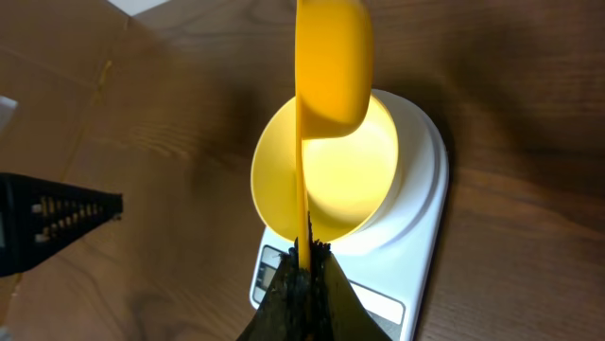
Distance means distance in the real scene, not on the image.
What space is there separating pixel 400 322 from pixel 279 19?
398 mm

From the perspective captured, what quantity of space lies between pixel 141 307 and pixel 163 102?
34.3 centimetres

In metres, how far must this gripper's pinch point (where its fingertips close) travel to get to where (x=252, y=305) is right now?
0.229

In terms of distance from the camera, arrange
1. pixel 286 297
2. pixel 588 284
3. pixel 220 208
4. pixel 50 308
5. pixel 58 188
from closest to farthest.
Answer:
pixel 286 297 < pixel 588 284 < pixel 58 188 < pixel 220 208 < pixel 50 308

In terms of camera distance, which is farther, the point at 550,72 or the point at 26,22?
the point at 26,22

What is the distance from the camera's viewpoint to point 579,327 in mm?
178

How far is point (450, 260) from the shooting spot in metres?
0.224

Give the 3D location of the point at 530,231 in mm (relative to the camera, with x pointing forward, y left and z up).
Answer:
(202, -154, -42)

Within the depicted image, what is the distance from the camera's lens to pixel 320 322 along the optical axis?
62mm

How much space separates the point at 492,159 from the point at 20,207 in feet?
1.090

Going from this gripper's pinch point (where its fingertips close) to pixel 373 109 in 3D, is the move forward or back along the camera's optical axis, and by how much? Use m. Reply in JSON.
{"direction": "forward", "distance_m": 0.115}

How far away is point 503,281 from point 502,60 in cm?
17.0

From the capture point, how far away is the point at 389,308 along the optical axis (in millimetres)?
219

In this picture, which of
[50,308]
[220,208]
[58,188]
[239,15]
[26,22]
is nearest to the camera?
[58,188]

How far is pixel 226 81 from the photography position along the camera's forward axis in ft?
1.513

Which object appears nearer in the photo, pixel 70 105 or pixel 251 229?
pixel 251 229

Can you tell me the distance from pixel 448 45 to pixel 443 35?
0.52 inches

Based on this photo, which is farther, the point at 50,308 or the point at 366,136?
the point at 50,308

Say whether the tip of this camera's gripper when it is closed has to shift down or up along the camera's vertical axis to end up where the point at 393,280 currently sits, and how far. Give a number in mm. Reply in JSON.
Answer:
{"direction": "down", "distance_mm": 46}

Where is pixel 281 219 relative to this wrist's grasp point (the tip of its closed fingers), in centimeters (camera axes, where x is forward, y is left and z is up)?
(14.1, 1.4, -0.4)

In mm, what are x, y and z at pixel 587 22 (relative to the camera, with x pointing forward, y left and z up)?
(220, -207, 105)

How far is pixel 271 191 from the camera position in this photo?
0.251 metres

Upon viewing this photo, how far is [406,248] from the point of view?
221mm

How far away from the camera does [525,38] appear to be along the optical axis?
0.240 metres

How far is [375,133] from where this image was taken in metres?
0.235

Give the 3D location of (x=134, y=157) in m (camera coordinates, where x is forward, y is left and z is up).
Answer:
(0.559, 0.302, 0.021)

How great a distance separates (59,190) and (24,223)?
0.095 ft
